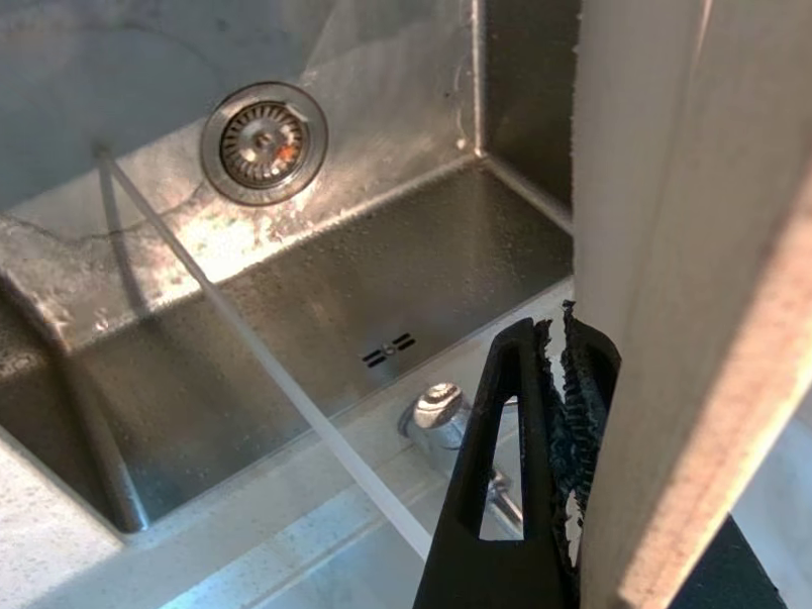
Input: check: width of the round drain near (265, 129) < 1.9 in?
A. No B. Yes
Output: A
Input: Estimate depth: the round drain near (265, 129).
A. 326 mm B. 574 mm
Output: B
